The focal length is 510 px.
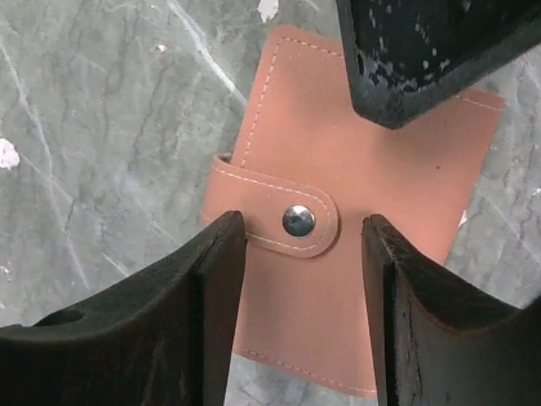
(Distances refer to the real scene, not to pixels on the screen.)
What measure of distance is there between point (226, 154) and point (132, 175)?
38mm

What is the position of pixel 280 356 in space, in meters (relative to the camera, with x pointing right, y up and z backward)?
(0.004, -0.048, -0.165)

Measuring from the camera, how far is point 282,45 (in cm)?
14.3

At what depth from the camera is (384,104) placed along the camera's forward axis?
0.102 metres

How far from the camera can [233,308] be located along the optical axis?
131mm

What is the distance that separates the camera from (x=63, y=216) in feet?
0.629

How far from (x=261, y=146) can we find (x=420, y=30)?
0.247 ft

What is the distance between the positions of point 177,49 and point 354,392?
0.409ft

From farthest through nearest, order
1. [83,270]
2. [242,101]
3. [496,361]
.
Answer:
[83,270] > [242,101] > [496,361]

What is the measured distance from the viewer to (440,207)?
0.147m

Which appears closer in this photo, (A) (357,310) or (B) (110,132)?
(A) (357,310)

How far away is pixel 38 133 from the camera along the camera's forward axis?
0.604 feet

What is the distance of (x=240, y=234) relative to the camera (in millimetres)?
143

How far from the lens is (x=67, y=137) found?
183 millimetres

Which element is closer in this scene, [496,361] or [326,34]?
[496,361]

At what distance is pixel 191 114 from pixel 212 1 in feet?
0.123

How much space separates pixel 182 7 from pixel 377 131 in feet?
0.251

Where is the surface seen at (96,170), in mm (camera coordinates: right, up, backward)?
(-61, 12, -185)

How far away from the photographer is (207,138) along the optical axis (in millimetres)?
176

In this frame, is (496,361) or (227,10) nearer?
(496,361)

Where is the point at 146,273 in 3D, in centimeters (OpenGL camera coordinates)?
(-2.4, -1.3, -10.3)

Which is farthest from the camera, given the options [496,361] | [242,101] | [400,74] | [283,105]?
[242,101]

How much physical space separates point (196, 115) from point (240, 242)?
53mm
